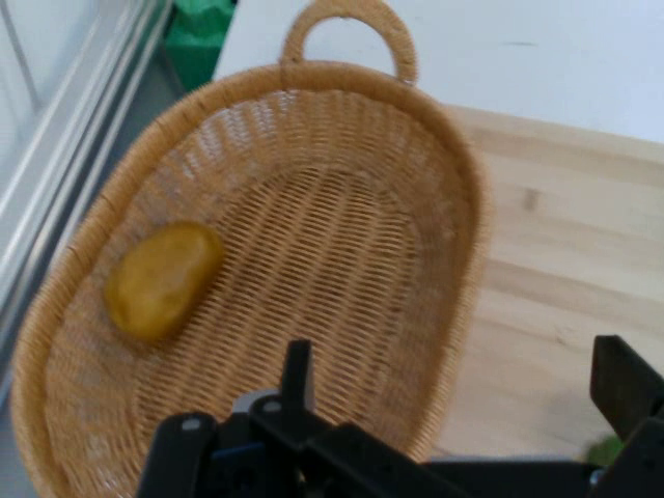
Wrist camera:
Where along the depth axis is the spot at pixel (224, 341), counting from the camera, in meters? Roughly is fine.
0.44 m from the camera.

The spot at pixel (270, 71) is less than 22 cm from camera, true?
no

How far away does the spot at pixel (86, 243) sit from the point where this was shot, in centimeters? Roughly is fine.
About 43 cm.

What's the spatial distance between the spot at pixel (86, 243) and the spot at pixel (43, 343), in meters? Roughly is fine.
Estimated: 0.07 m.

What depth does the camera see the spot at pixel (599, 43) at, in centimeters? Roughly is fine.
Around 55 cm.

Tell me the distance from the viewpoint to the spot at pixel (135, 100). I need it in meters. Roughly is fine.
Approximately 0.72 m.

